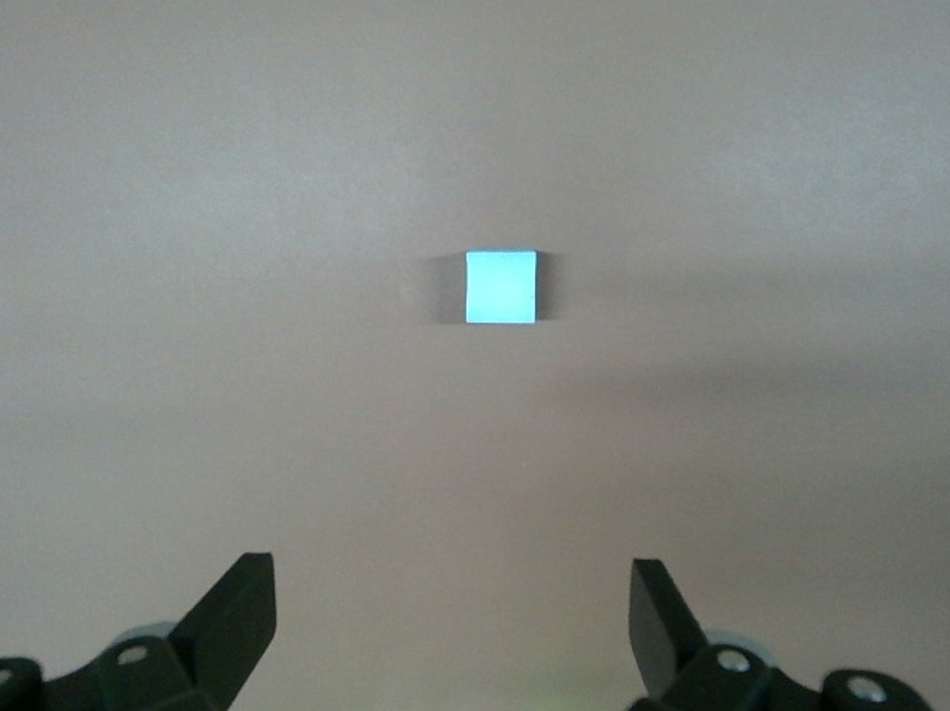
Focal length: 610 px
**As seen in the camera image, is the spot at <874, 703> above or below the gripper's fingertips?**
below

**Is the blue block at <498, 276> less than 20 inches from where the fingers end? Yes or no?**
yes

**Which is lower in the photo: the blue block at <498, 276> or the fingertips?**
the fingertips

